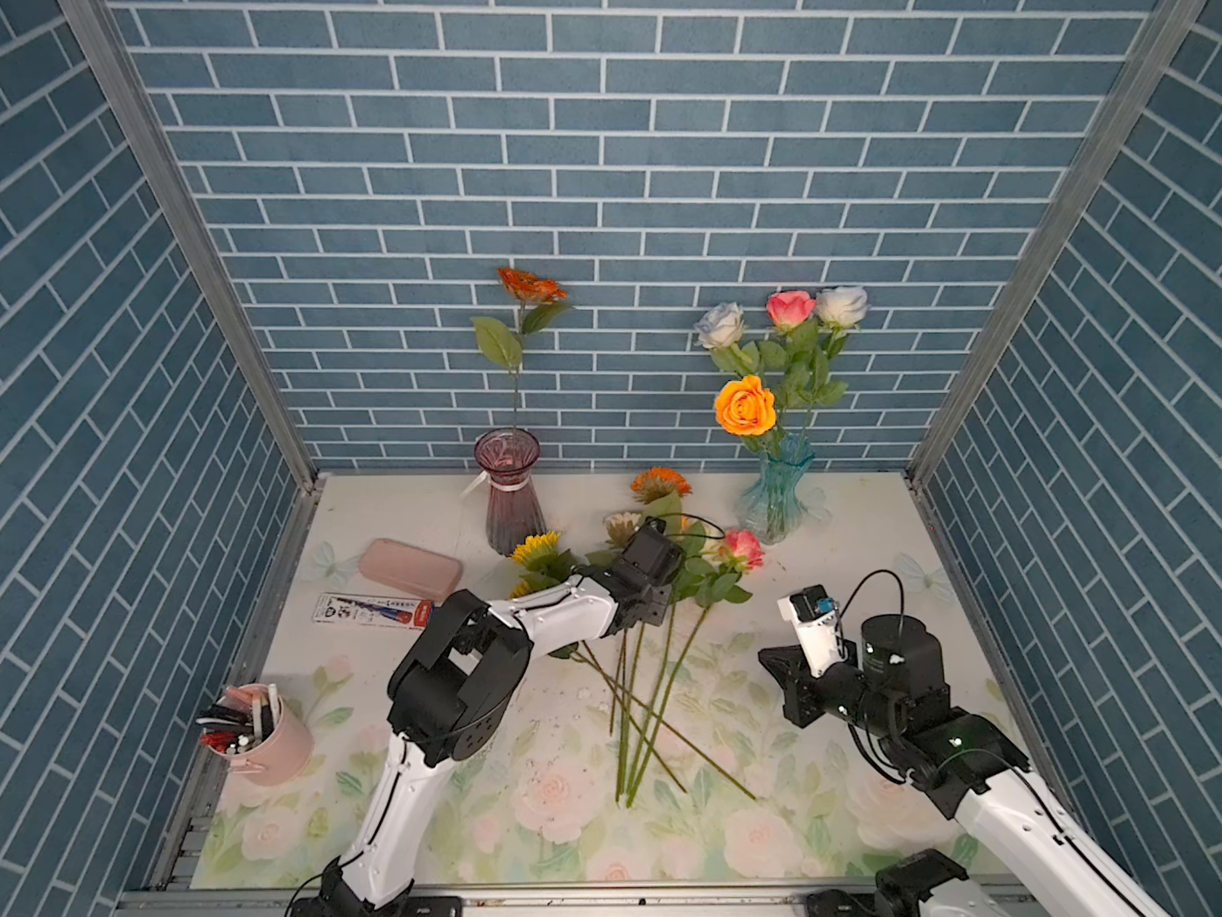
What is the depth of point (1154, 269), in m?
0.757
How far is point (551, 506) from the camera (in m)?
1.163
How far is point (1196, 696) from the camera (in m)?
0.703
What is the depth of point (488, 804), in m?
0.849
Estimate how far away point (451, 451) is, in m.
1.236
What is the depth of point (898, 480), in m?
1.249
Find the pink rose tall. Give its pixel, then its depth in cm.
(798, 361), 97.0 cm
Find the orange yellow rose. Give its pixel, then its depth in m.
(743, 406), 0.827 m
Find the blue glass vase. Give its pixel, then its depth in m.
(772, 507), 1.083 m
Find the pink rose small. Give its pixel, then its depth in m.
(742, 551), 1.072 m
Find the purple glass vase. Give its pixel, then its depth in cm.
(509, 454), 101.1 cm
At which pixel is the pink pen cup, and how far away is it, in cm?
(261, 734), 82.3 cm
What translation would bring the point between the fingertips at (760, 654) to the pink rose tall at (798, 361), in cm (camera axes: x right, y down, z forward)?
10.4, -40.8, 17.5
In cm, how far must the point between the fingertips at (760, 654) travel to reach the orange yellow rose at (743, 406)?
31.4
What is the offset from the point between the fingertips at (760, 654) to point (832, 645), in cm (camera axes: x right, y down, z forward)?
4.9, -3.1, -10.5
